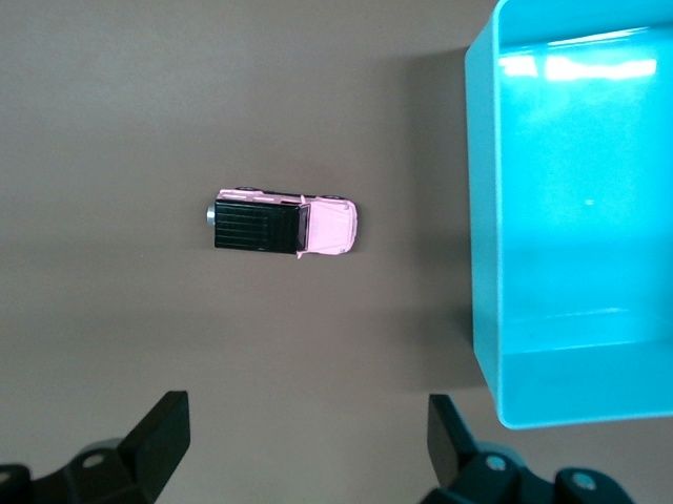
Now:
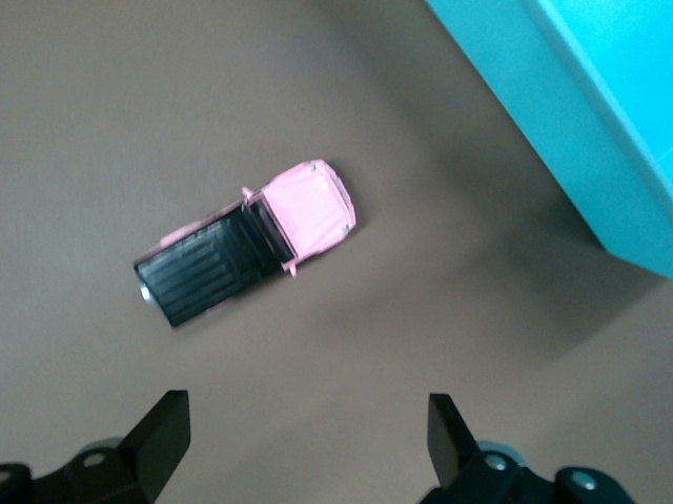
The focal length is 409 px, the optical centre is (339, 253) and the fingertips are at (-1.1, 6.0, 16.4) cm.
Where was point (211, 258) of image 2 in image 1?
[261, 224]
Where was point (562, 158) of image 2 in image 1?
[480, 291]
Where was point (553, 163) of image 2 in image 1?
[476, 290]
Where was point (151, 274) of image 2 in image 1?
[222, 208]
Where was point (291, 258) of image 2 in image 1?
[303, 249]
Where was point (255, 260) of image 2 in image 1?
[284, 240]
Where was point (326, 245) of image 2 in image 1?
[326, 252]
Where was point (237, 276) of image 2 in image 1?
[269, 243]
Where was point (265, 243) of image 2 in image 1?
[296, 234]
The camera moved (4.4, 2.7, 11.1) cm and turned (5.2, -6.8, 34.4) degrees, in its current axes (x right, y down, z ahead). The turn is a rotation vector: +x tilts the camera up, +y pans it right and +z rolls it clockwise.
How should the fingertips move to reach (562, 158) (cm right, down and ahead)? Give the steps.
Same point in image 1: (480, 291)
Lens distortion: small
Without the rotation = (480, 291) rotated by (-5.2, 6.8, -34.4) degrees = (542, 223)
Disparity in y = 223 - 158 = 65 px
Pixels from centre = 223 - 253 = -30 px
Depth = (focal length · move down - pixels from centre · move ahead) / disparity = (409 · 2.7 - (-30) · 11.1) / 65 = (1104.3 - (-333)) / 65 = 1437.3 / 65 = 22.1 cm
Right of the camera = (x - centre x) · depth / focal length = (562 - 339) · 22.1 / 409 = 12.0 cm
Down from the camera = (y - centre y) · depth / focal length = (158 - 253) · 22.1 / 409 = -5.1 cm
Offset = (right, down, depth) - fingertips = (12.0, -5.1, 22.1) - (-1.1, 6.0, 16.4) = (13.1, -11.1, 5.7) cm
Would the fingertips close on that exact spot? no
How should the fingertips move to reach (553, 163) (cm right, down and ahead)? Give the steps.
Same point in image 1: (476, 290)
Lens distortion: small
Without the rotation = (476, 290) rotated by (-5.2, 6.8, -34.4) degrees = (538, 225)
Disparity in y = 225 - 163 = 62 px
Pixels from centre = 225 - 253 = -28 px
Depth = (focal length · move down - pixels from centre · move ahead) / disparity = (409 · 2.7 - (-28) · 11.1) / 62 = (1104.3 - (-310.8)) / 62 = 1415.1 / 62 = 22.8 cm
Right of the camera ≈ 12.1 cm
Down from the camera ≈ -5.1 cm
Offset = (right, down, depth) - fingertips = (12.1, -5.1, 22.8) - (-1.1, 6.0, 16.4) = (13.2, -11.1, 6.4) cm
Would the fingertips close on that exact spot? no
